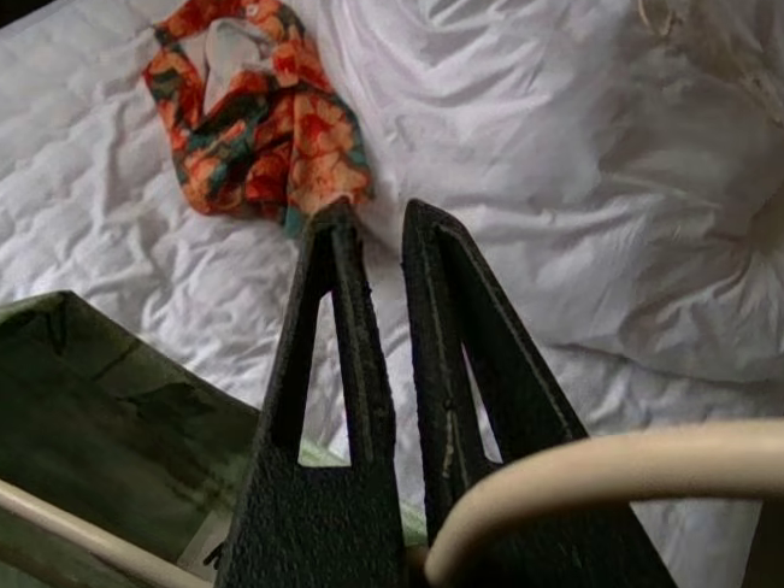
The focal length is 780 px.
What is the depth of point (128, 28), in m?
1.135
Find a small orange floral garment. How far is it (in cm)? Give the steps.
Location: (259, 123)
Edge pixels: (170, 146), (324, 75)
Apparent span = sqrt((324 - 170)^2 + (146 - 75)^2) = 170 px
Real span: about 22.2 cm
Distance from the camera = focal length * real span / apparent span = 780 * 22.2 / 170 = 101.9 cm
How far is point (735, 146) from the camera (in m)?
0.950
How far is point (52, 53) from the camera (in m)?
1.069
